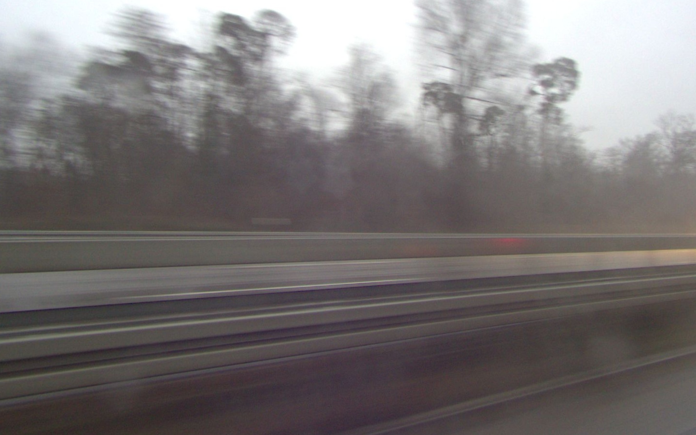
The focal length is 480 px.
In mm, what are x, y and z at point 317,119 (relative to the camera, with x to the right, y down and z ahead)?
(-3807, -11873, 59451)

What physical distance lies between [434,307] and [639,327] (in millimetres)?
3113

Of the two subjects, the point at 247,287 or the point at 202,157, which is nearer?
the point at 247,287

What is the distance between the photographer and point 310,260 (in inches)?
149

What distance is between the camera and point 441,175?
127ft

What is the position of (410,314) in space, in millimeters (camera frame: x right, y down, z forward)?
(533, 782, 4050)

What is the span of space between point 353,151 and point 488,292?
36.4 m

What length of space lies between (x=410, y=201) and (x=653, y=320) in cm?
3066

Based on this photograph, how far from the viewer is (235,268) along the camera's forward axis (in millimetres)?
3548

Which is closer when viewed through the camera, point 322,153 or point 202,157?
point 202,157

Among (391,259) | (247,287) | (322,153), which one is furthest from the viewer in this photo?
(322,153)

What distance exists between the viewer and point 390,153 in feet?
121

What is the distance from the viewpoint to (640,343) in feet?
16.8

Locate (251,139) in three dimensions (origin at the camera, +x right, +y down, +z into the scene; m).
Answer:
(-9.04, -7.01, 44.10)

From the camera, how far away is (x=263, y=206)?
3243 cm

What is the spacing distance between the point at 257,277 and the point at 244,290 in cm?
49

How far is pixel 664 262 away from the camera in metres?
7.34

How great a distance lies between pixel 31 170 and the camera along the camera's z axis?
33.4 m

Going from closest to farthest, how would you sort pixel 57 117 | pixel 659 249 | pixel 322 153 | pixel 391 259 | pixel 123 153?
1. pixel 391 259
2. pixel 659 249
3. pixel 123 153
4. pixel 57 117
5. pixel 322 153

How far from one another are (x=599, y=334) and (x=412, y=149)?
31728 millimetres

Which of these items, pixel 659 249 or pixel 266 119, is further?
pixel 266 119

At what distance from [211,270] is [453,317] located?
2.16 meters

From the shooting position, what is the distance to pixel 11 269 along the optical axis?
266 cm
